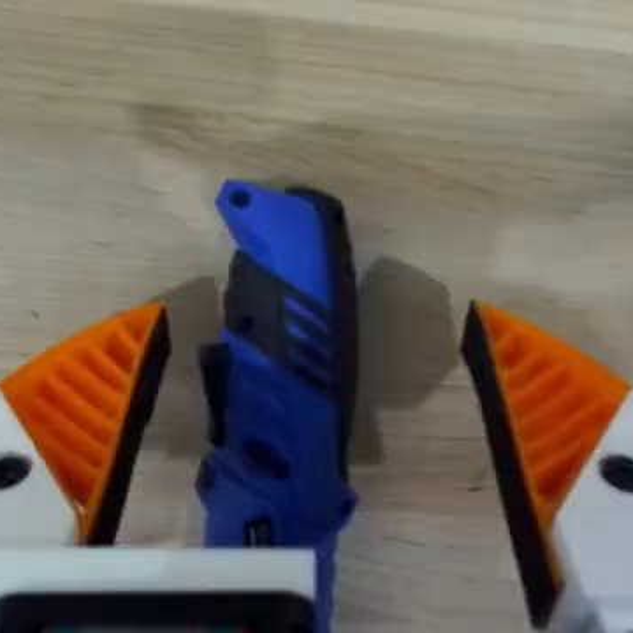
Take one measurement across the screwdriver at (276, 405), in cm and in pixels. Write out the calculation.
Real span ≈ 4.9 cm
Endpoints: (208, 404), (354, 408)
Apparent span = √((354 − 208)² + (408 − 404)²) = 146 px
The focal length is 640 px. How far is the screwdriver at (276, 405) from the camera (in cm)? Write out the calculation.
Depth = focal length × real span ÷ apparent span = 640 × 4.9 ÷ 146 = 21.5 cm
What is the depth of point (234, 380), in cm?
21.2
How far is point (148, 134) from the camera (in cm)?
24.1
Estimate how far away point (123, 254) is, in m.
0.244
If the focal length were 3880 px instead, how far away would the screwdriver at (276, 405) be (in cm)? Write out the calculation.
Depth = focal length × real span ÷ apparent span = 3880 × 4.9 ÷ 146 = 130.2 cm
